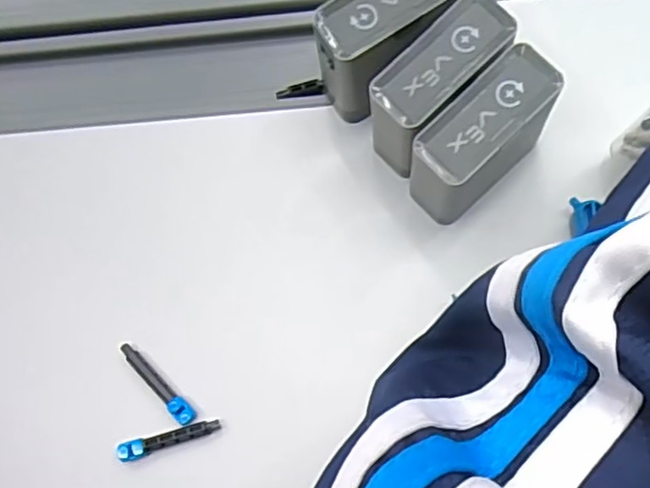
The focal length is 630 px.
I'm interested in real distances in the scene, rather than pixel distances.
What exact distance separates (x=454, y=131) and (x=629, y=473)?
142 mm

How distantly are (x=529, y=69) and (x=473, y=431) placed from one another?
147mm

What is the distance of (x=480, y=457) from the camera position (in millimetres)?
115

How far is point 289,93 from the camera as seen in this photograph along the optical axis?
0.290m

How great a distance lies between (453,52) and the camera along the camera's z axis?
0.231 m

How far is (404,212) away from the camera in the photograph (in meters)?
0.269

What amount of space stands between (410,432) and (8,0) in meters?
0.295

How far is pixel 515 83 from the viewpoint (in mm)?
225

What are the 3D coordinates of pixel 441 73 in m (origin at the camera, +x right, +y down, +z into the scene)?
(0.041, -0.059, 0.230)

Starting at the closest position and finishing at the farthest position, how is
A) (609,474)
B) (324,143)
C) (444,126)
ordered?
(609,474)
(444,126)
(324,143)

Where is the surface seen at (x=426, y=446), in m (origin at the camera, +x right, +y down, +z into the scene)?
(0.018, 0.035, 0.104)

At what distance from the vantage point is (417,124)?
0.740ft

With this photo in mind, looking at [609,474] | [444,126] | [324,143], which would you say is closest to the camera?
[609,474]

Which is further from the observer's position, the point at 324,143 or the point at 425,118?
the point at 324,143

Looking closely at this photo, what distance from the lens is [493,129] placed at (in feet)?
0.733

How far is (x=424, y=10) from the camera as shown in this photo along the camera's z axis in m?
0.237

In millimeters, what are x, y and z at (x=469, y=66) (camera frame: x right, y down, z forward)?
(51, -61, 229)

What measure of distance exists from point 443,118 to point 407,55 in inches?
1.06

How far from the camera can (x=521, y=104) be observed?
0.224 m

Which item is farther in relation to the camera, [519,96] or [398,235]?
[398,235]

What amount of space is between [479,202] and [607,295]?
15.3 centimetres

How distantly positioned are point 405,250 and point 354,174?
0.130 feet
